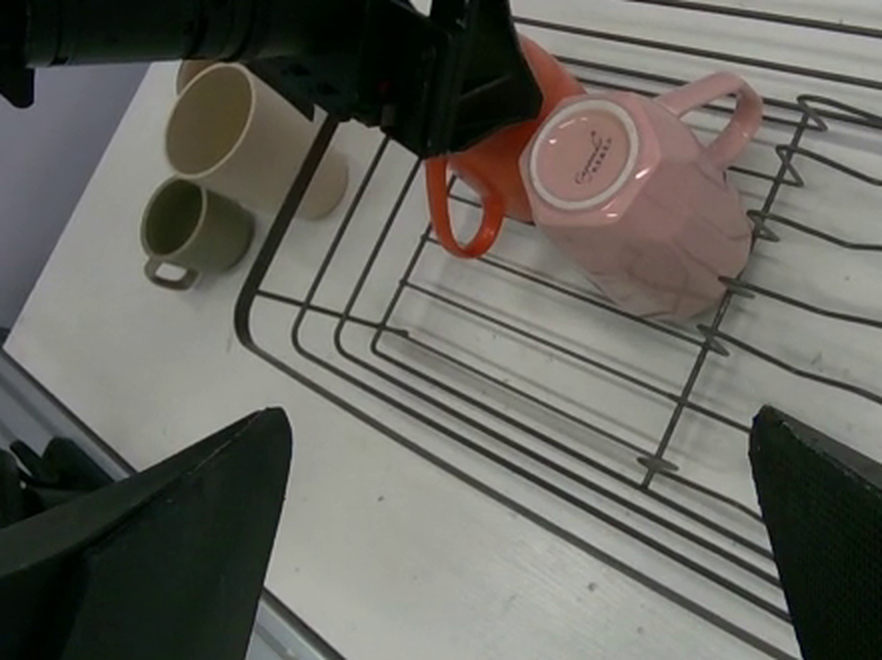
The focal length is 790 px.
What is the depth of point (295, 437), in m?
0.518
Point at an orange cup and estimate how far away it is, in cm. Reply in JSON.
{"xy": [487, 167], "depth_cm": 39.7}
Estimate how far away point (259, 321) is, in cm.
56.2
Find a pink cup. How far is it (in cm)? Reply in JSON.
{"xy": [629, 193], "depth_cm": 29.8}
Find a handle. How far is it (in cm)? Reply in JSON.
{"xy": [687, 99], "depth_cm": 33.5}
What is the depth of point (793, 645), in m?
0.350
